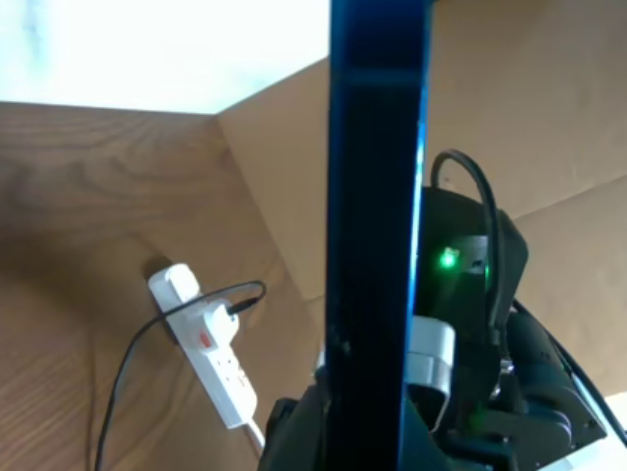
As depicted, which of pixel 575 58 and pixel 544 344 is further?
pixel 575 58

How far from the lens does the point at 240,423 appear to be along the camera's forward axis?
1.961 ft

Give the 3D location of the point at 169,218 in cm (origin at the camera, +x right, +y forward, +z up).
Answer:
(-19.2, 68.1, 2.3)

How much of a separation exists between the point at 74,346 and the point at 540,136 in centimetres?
77.3

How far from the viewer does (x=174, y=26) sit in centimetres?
52.0

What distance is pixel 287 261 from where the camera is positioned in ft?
3.359

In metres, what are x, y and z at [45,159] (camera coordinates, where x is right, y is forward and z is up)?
(-0.264, 0.512, 0.076)

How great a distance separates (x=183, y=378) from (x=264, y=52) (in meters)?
0.473

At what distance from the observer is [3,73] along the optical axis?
445mm

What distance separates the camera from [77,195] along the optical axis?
0.530m

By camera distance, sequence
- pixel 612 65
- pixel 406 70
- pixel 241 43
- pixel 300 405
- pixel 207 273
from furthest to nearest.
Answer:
pixel 612 65 → pixel 207 273 → pixel 241 43 → pixel 300 405 → pixel 406 70

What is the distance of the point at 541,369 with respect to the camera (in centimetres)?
24.8

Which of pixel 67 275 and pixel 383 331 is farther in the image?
pixel 67 275

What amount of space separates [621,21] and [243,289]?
761 mm

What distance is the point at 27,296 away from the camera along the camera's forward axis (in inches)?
16.67

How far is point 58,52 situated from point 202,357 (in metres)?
0.342

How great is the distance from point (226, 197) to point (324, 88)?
0.276 m

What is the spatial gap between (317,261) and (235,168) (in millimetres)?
247

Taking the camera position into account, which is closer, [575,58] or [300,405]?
[300,405]

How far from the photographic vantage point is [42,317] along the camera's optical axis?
0.429 m

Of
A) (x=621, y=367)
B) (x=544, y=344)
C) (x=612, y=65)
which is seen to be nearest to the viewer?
(x=544, y=344)

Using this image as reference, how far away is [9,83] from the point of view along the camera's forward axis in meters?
0.467

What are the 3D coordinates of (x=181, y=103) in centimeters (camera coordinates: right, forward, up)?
(-20.8, 80.3, 21.0)
